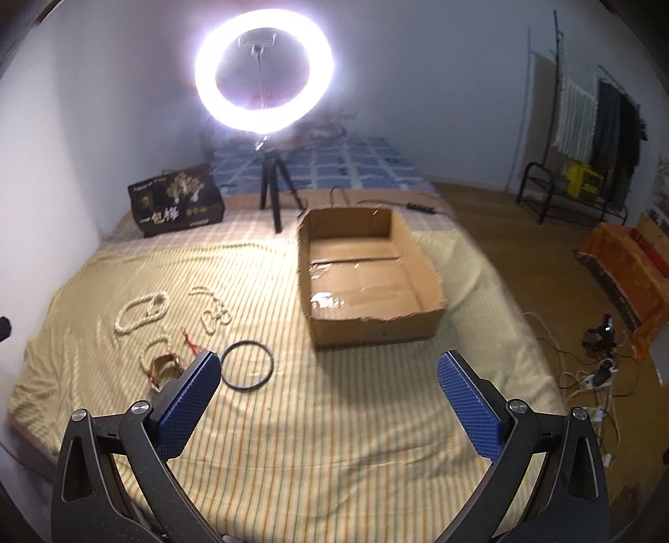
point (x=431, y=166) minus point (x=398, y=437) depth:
1442 mm.
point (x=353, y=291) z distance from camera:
376 mm.
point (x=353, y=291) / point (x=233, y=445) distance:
262 mm.
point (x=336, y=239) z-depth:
480 mm.
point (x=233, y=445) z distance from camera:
214 mm.
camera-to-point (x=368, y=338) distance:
291 mm.
